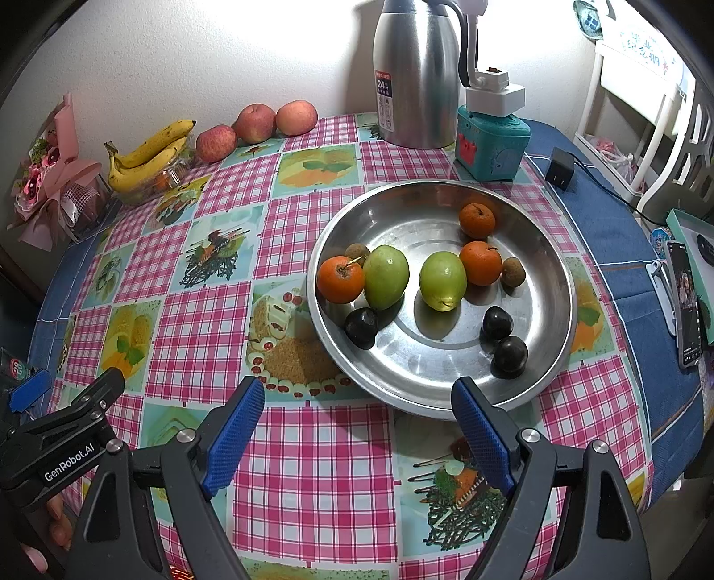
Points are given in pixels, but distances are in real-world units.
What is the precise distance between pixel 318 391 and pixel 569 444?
21.6 cm

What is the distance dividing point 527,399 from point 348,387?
135 millimetres

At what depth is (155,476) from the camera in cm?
5.1

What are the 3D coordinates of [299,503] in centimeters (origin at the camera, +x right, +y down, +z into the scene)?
(-4.1, 14.3, 15.9)

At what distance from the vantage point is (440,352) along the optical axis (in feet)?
0.694

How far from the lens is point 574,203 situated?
278 millimetres

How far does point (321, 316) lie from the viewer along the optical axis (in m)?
0.202

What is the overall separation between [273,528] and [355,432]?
0.103m

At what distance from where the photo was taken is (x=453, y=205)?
0.877 feet

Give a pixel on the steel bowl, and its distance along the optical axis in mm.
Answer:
[549,357], 172 mm

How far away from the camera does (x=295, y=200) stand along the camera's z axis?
1.046 feet

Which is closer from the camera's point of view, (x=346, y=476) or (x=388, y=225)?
(x=346, y=476)

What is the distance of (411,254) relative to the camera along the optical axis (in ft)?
0.850

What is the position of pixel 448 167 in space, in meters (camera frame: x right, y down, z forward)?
(0.126, -0.191, 0.324)

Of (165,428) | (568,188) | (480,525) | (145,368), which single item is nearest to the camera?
(480,525)

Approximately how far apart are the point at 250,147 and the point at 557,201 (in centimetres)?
52.0

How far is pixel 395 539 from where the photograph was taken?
137mm

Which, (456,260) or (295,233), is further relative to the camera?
(295,233)
